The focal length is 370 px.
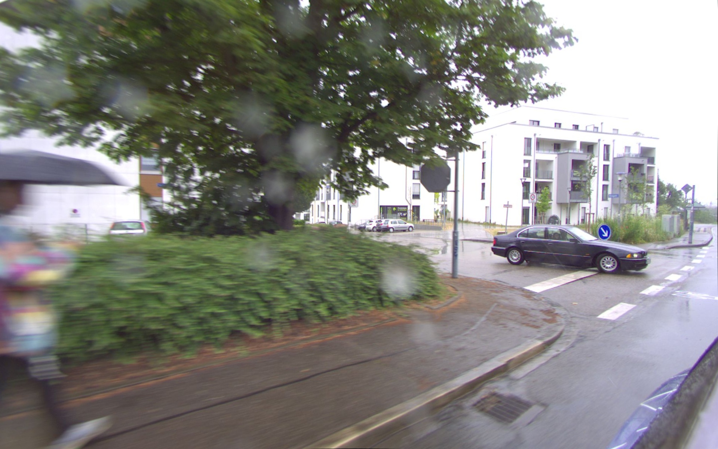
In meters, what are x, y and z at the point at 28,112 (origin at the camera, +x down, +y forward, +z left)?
(-1.62, 5.82, 5.11)

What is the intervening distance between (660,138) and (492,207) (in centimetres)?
3160

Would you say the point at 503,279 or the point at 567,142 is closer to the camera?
the point at 503,279

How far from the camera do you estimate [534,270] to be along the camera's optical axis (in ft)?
36.4

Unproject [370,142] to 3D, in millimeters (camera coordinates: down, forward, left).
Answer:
(-1531, 7605, -323)

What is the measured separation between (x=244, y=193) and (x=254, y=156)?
71 cm

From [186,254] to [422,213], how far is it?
5484cm

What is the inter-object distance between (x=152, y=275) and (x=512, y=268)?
11.2 m

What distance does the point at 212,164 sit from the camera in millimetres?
6374

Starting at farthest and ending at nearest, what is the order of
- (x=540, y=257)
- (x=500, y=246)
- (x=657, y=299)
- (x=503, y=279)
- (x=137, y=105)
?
1. (x=500, y=246)
2. (x=540, y=257)
3. (x=503, y=279)
4. (x=657, y=299)
5. (x=137, y=105)

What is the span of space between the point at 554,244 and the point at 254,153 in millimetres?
10117

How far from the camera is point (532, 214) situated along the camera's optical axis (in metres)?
51.4

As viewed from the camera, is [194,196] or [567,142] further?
[567,142]

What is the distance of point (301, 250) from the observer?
15.4ft

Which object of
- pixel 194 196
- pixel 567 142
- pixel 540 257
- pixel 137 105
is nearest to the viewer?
pixel 137 105

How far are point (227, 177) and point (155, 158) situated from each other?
388 centimetres

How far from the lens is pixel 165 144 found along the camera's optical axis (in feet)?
26.3

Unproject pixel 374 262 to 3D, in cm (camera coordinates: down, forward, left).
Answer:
(58, 534, -29)

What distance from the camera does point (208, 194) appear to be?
22.2 feet

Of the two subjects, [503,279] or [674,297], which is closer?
[674,297]

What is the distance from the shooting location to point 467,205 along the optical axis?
5841 cm

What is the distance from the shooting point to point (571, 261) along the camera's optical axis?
467 inches

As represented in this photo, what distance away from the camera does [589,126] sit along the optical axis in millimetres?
56654
